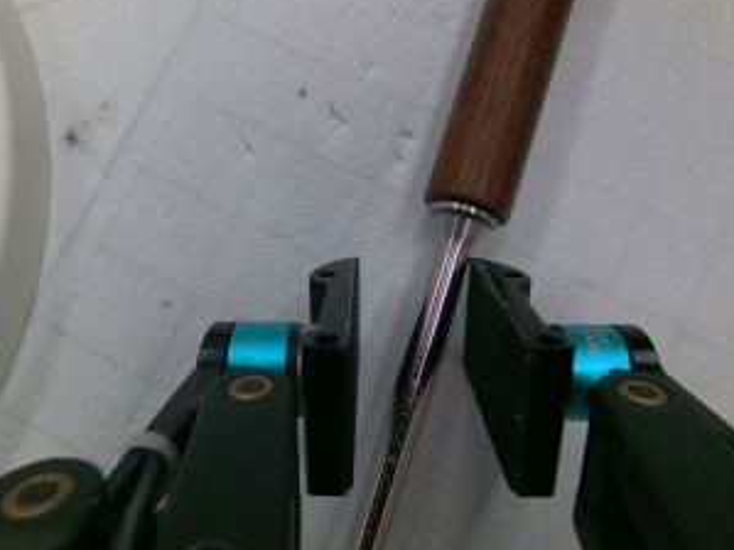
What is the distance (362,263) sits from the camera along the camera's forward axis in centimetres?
11.4

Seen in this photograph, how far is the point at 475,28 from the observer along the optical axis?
121mm

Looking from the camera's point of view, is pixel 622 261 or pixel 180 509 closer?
pixel 180 509

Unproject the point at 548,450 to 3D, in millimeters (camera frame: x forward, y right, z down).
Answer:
(74, 25, 24)

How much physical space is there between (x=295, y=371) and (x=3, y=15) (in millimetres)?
109

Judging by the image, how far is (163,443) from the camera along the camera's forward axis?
66 millimetres

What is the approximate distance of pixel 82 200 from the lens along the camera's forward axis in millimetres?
116

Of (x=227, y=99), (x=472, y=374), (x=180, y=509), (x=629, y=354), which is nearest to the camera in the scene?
(x=180, y=509)

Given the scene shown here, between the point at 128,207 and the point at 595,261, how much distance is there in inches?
3.99

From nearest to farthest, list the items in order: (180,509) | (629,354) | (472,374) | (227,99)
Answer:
(180,509)
(629,354)
(472,374)
(227,99)

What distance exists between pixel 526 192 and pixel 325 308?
0.059 m

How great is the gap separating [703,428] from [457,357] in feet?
0.179

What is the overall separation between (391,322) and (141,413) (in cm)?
5.5

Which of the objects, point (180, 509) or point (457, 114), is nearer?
point (180, 509)

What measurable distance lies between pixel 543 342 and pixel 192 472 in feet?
0.153

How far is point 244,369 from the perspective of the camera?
0.072 meters

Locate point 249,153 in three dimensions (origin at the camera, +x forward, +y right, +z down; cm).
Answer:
(11.7, -2.6, -2.7)

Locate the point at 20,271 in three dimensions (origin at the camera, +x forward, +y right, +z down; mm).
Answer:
(110, -72, -1)

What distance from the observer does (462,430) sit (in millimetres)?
109

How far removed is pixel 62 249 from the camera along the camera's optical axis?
0.377ft

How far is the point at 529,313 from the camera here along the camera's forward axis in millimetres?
77

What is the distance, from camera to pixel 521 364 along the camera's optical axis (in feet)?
0.237

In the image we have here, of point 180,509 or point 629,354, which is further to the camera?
point 629,354
